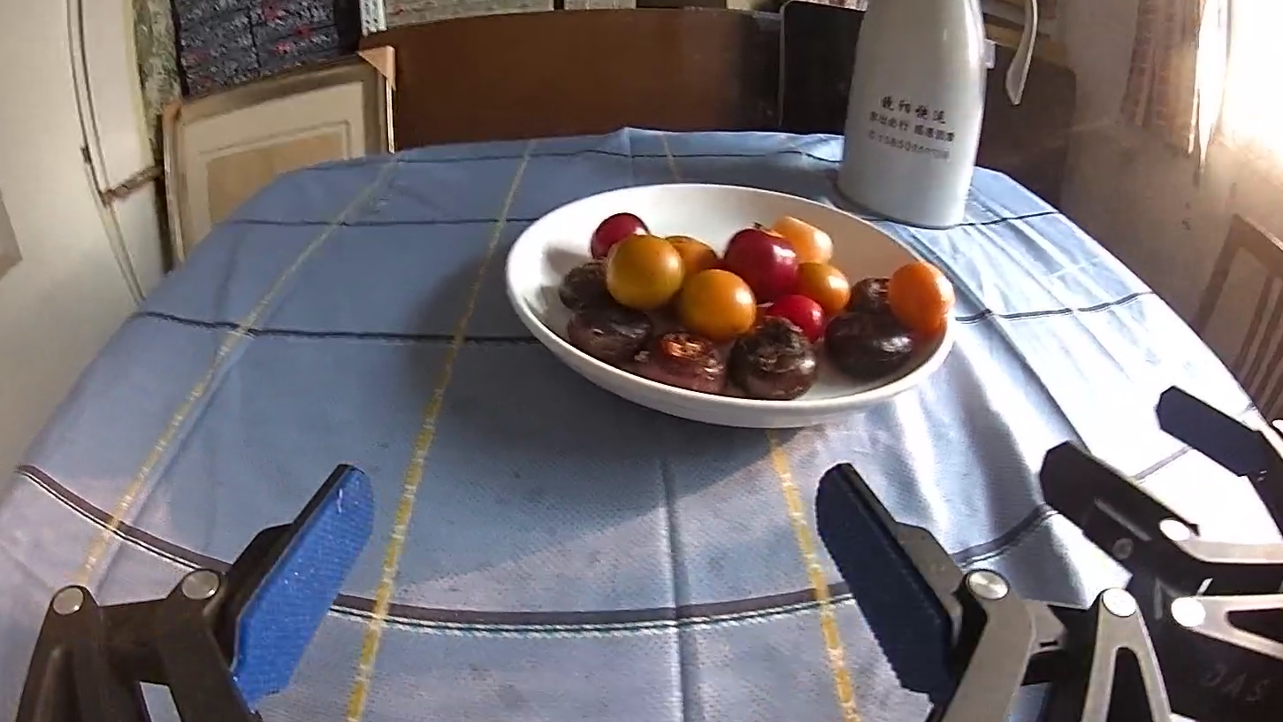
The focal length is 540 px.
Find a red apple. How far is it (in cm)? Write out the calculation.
Location: (756, 254)
Edges: (735, 234), (793, 290)
Apparent size = sqrt((793 - 735)**2 + (290 - 234)**2) = 81 px
Real size ~ 4.2 cm
Distance from the camera = focal length * real size / apparent size = 540 * 4.2 / 81 = 28.0 cm
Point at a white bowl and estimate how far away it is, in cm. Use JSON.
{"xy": [712, 214], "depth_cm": 39.7}
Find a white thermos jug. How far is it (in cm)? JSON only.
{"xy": [918, 74], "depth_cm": 37.7}
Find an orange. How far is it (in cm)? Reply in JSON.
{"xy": [918, 294], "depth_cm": 24.1}
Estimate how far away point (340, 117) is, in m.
1.05
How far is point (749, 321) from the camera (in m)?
0.25
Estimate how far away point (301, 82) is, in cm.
101.9
